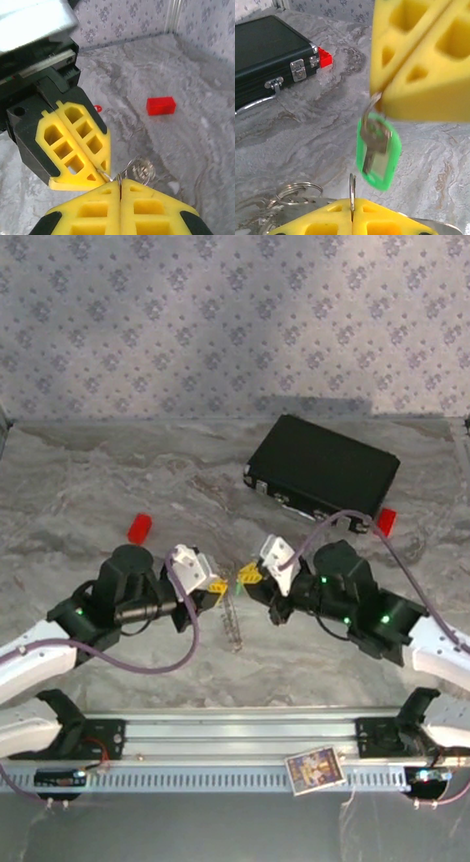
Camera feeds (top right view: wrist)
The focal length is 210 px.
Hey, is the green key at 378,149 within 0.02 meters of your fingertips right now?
Nope.

